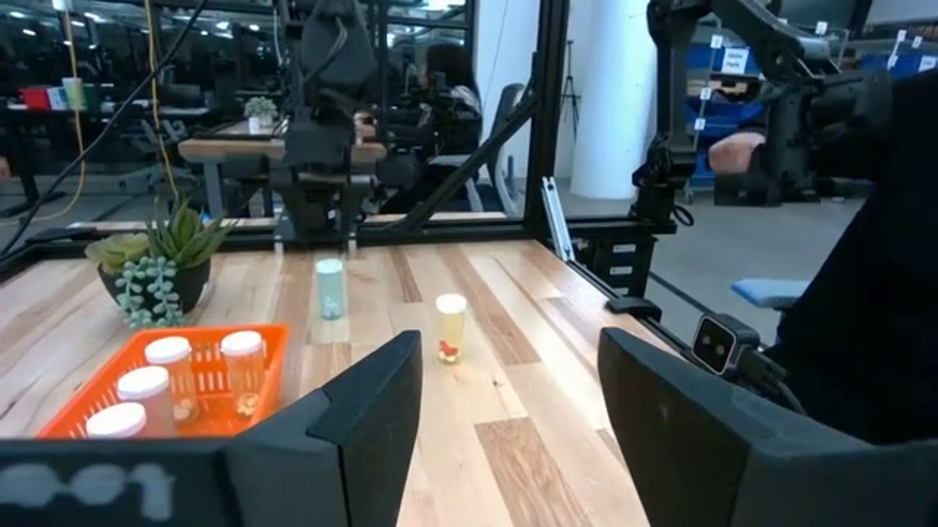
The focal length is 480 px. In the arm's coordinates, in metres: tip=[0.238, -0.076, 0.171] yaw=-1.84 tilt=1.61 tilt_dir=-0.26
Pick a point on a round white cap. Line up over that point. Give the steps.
Round white cap: pixel (167, 350)
Going straight down, the gripper lands: below the image
Gap right in the image ≈ -0.217 m
Gap up in the image ≈ 0.194 m
Image right, in the arm's axes = (cos(yaw), sin(yaw)) = (cos(-1.84), sin(-1.84)) = (-0.266, -0.964)
Image up, in the arm's axes = (-sin(yaw), cos(yaw)) = (0.964, -0.266)
Move = gap right × image right + gap up × image up = -0.217 × (-0.266, -0.964) + 0.194 × (0.964, -0.266) = (0.245, 0.158) m
Goal = tip + move = (0.238, -0.076) + (0.245, 0.158) = (0.483, 0.082) m
Distance to move = √(0.245² + 0.158²) = 0.292 m
Lined up before moving (within 0.02 m)? 0.292 ≥ 0.02, so no
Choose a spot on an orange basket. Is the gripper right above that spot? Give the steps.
Orange basket: pixel (216, 423)
Going straight down, the gripper lands: below the image
Gap right in the image ≈ -0.194 m
Gap up in the image ≈ 0.199 m
Image right, in the arm's axes = (cos(yaw), sin(yaw)) = (cos(-1.84), sin(-1.84)) = (-0.266, -0.964)
Image up, in the arm's axes = (-sin(yaw), cos(yaw)) = (0.964, -0.266)
Move = gap right × image right + gap up × image up = -0.194 × (-0.266, -0.964) + 0.199 × (0.964, -0.266) = (0.243, 0.134) m
Goal = tip + move = (0.238, -0.076) + (0.243, 0.134) = (0.481, 0.058) m
Distance to move = √(0.243² + 0.134²) = 0.277 m
Lined up (within 0.02 m)? 0.277 ≥ 0.02, so no
